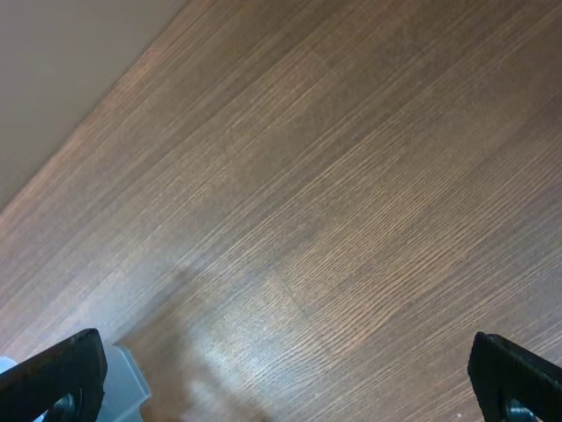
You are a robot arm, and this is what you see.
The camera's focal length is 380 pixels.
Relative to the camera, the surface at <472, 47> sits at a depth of 32.9 cm.
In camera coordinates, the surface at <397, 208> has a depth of 33.7 cm.
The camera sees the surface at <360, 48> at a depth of 36.0 cm.
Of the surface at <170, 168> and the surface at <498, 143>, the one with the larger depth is the surface at <170, 168>.
